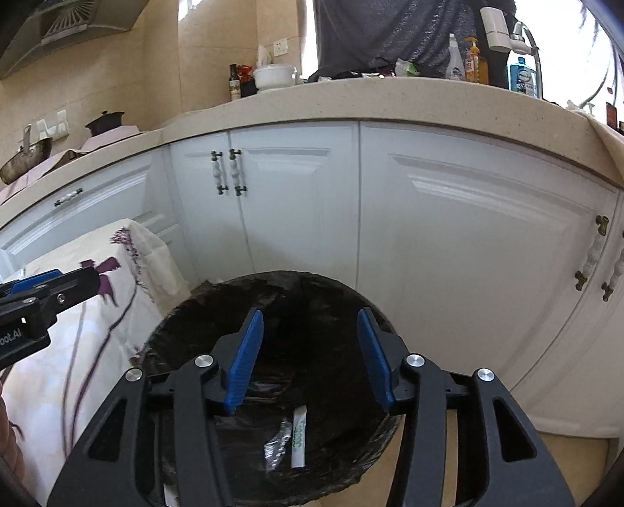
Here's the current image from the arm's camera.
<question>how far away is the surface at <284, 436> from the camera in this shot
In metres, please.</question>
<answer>0.252 metres</answer>
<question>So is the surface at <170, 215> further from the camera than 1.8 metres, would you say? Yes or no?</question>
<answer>no</answer>
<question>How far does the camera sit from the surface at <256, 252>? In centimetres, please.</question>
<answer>67.0 centimetres</answer>
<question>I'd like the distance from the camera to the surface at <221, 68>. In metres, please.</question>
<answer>0.807 metres</answer>
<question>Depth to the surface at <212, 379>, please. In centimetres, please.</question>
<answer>6.9 centimetres</answer>
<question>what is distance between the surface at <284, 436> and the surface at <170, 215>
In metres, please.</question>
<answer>0.863 metres</answer>
